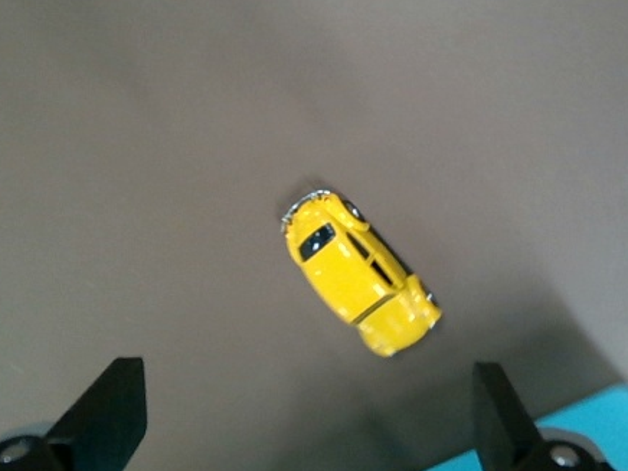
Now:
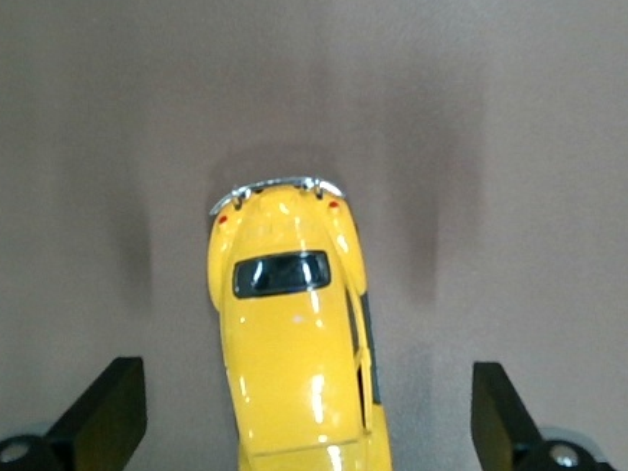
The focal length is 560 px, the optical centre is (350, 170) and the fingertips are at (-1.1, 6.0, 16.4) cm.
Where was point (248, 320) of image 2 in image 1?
[316, 268]
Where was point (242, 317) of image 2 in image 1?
[313, 269]
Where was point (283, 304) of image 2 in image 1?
[324, 254]
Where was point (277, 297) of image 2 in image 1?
[320, 252]
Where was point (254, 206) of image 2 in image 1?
[296, 219]
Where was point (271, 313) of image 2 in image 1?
[322, 260]
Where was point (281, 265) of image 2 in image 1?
[315, 238]
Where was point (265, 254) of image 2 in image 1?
[307, 237]
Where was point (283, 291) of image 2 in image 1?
[321, 249]
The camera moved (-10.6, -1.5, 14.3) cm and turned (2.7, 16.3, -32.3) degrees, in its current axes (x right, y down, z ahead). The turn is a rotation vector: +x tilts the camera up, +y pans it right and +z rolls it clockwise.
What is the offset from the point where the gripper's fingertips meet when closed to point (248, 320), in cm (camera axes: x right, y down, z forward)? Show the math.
Match in image 1: (316, 268)
Lens distortion: small
Corrected for the turn = (316, 268) rotated by (-2.7, -16.3, 32.3) degrees = (96, 220)
Parallax in x = 96 - 248 = -152 px
Pixels from centre = 96 - 350 = -254 px
Depth = (focal length * move right - pixels from centre * move ahead) / parallax = (560 * (-10.6) - (-254) * 14.3) / (-152) = (-5936 - (-3632.2)) / (-152) = -2303.8 / (-152) = 15.2 cm
Right of the camera = (x - centre x) * depth / focal length = (248 - 350) * 15.2 / 560 = -2.8 cm
Down from the camera = (y - centre y) * depth / focal length = (320 - 170) * 15.2 / 560 = 4.1 cm
From the fingertips = (right, down, depth) - fingertips = (-2.8, 4.1, 15.2) - (-1.1, 6.0, 16.4) = (-1.7, -1.9, -1.2) cm
Between the fingers? no
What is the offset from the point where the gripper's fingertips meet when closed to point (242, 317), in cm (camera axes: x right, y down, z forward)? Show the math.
Match in image 1: (313, 269)
Lens distortion: small
Corrected for the turn = (313, 269) rotated by (-2.7, -16.3, 32.3) degrees = (92, 219)
Parallax in x = 92 - 242 = -150 px
Pixels from centre = 92 - 350 = -258 px
Depth = (focal length * move right - pixels from centre * move ahead) / parallax = (560 * (-10.6) - (-258) * 14.3) / (-150) = (-5936 - (-3689.4)) / (-150) = -2246.6 / (-150) = 15.0 cm
Right of the camera = (x - centre x) * depth / focal length = (242 - 350) * 15.0 / 560 = -2.9 cm
Down from the camera = (y - centre y) * depth / focal length = (317 - 170) * 15.0 / 560 = 3.9 cm
From the fingertips = (right, down, depth) - fingertips = (-2.9, 3.9, 15.0) - (-1.1, 6.0, 16.4) = (-1.8, -2.1, -1.4) cm
Between the fingers? no
